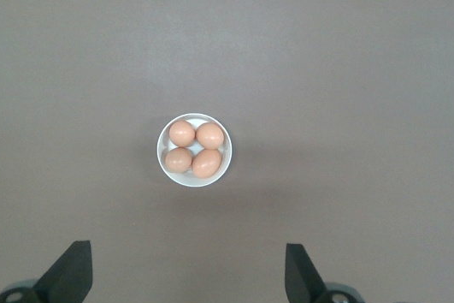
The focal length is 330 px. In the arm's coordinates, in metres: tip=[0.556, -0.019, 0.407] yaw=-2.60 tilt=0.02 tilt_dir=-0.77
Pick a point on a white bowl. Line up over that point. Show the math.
White bowl: at (187, 179)
Where the gripper would land: (205, 146)
Gap right in the picture: about -0.030 m
Gap up in the picture: about -0.053 m
Picture right, in the arm's axes = (cos(yaw), sin(yaw)) = (cos(-2.60), sin(-2.60)) = (-0.857, -0.516)
Picture up, in the arm's axes = (-sin(yaw), cos(yaw)) = (0.516, -0.857)
Move = gap right * picture right + gap up * picture up = -0.030 * (-0.857, -0.516) + (-0.053) * (0.516, -0.857) = (-0.002, 0.061) m
Goal = tip + move = (0.556, -0.019) + (-0.002, 0.061) = (0.554, 0.042) m
Distance to move = sqrt((-0.002)^2 + 0.061^2) = 0.061 m
Lined up before moving (within 0.02 m)? 0.061 >= 0.02, so no
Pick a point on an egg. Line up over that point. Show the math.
Egg: at (206, 163)
Where the gripper would land: (205, 146)
Gap right in the picture: about 0.001 m
Gap up in the picture: about -0.027 m
Picture right, in the arm's axes = (cos(yaw), sin(yaw)) = (cos(-2.60), sin(-2.60)) = (-0.857, -0.516)
Picture up, in the arm's axes = (-sin(yaw), cos(yaw)) = (0.516, -0.857)
Move = gap right * picture right + gap up * picture up = 0.001 * (-0.857, -0.516) + (-0.027) * (0.516, -0.857) = (-0.015, 0.023) m
Goal = tip + move = (0.556, -0.019) + (-0.015, 0.023) = (0.541, 0.004) m
Distance to move = sqrt((-0.015)^2 + 0.023^2) = 0.027 m
Lined up before moving (within 0.02 m)? 0.027 >= 0.02, so no
